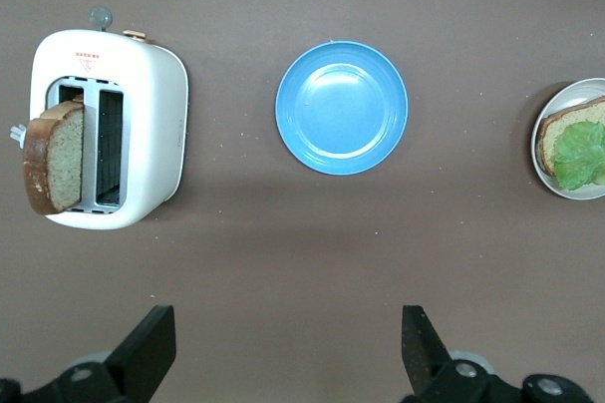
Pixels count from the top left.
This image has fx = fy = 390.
Is the gap between the fingertips and the toaster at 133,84 smaller than 20 cm? Reply YES or NO. NO.
From the jaws, how far left or right is the slice at 53,148? Round it. 24 cm left.
Where along the depth axis is the slice at 53,148, counting from the camera? Round it. 36 cm.
Relative to the claw's center line in the wrist camera, how far up or down is the slice at 53,148? Round it. 6 cm up.
